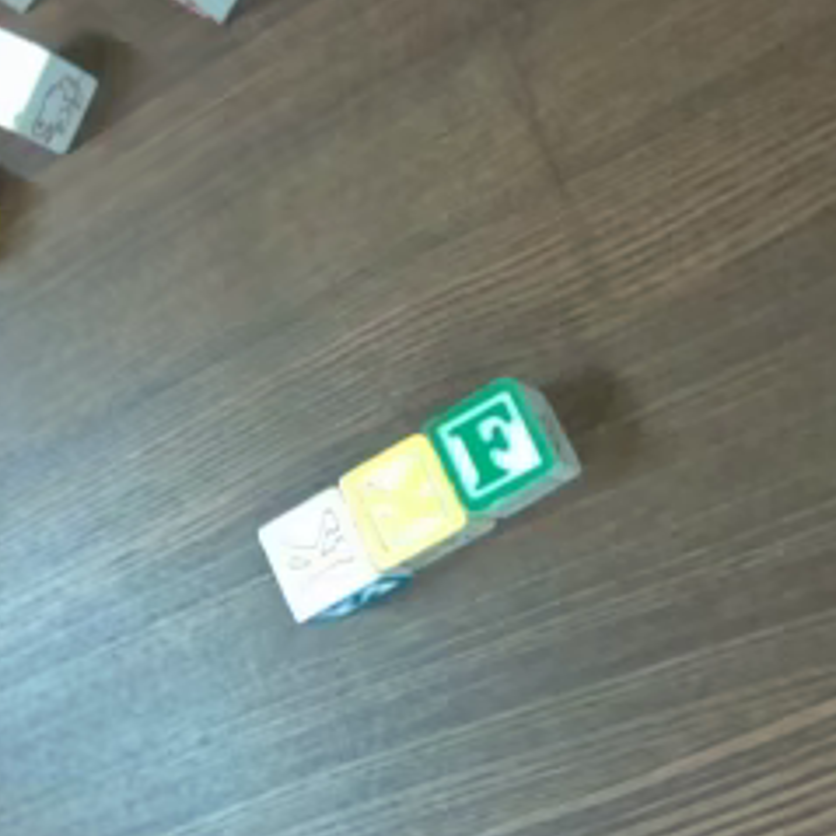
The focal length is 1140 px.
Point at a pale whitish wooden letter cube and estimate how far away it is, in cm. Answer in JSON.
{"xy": [22, 92], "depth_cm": 38.7}
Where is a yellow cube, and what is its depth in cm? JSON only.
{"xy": [414, 526], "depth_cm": 31.5}
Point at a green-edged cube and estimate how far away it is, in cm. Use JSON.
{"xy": [498, 438], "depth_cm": 30.9}
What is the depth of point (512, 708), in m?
0.33
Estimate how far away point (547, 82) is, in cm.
35.0
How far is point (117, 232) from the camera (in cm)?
40.1
